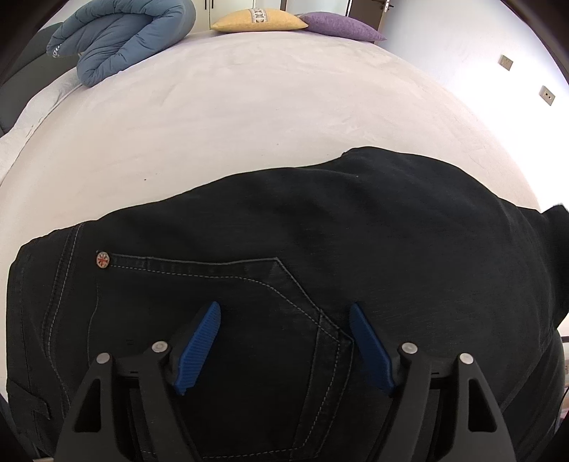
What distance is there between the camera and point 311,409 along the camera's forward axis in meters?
0.10

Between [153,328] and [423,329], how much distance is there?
6.82 inches

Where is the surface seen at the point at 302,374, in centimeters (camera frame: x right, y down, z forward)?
(1.0, 7.3, 10.6)

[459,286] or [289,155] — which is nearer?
[459,286]

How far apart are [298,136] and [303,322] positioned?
193 millimetres

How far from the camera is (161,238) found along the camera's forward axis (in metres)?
0.13

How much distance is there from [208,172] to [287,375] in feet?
0.57

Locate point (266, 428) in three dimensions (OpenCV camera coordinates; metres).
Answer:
(-0.010, 0.109, 0.095)

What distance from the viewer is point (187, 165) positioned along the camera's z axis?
18.6cm

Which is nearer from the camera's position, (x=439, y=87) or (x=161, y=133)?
(x=161, y=133)

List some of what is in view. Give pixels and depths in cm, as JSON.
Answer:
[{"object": "black pants", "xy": [319, 230], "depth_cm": 13.4}, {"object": "white bed", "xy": [249, 125], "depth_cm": 22.4}]

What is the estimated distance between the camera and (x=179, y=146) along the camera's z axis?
0.20m

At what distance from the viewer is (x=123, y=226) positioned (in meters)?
0.13

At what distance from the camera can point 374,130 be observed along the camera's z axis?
249mm

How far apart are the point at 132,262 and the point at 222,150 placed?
0.450ft

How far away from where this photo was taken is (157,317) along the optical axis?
0.12 m

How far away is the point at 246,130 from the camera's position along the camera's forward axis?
218 mm
